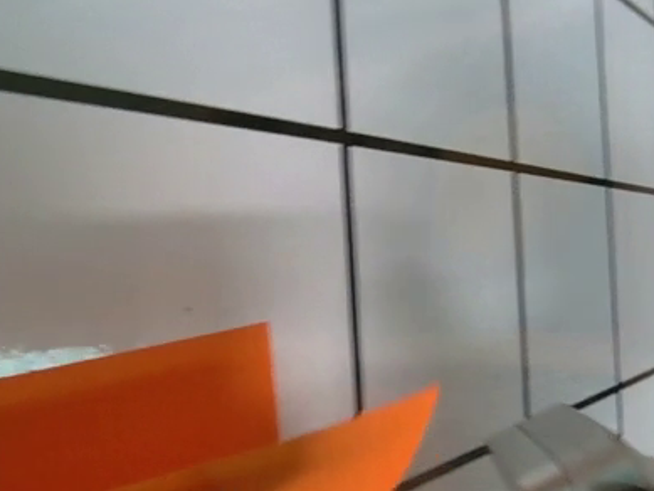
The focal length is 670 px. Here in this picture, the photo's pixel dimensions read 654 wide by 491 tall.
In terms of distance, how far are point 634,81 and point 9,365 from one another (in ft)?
1.19

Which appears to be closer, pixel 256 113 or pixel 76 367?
pixel 76 367

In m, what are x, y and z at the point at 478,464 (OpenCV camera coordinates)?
(0.051, 0.075, 0.224)

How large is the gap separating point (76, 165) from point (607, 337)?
27.4 centimetres

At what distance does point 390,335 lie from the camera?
192mm

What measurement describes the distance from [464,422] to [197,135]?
13.3cm

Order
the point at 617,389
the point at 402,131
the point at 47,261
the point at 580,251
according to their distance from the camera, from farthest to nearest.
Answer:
the point at 617,389 > the point at 580,251 > the point at 402,131 > the point at 47,261

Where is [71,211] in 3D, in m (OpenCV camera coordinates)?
(-0.047, -0.006, 0.121)

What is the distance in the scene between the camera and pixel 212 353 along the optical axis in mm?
143

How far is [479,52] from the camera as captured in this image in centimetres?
24.3

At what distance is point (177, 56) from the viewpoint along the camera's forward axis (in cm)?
14.3

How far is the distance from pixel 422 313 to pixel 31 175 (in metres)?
0.13

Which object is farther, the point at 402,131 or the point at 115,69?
the point at 402,131

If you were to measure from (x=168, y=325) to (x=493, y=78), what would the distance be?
16.6 cm

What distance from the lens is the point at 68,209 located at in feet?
0.40

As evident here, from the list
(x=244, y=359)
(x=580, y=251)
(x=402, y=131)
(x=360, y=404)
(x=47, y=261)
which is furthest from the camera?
(x=580, y=251)

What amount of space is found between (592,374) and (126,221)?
0.24 meters

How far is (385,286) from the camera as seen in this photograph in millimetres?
192

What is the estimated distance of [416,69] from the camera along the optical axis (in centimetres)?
21.1

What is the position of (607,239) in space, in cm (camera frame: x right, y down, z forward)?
(13.6, -0.3, 32.8)

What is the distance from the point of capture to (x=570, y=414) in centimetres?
15.6

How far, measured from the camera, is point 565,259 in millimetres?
288
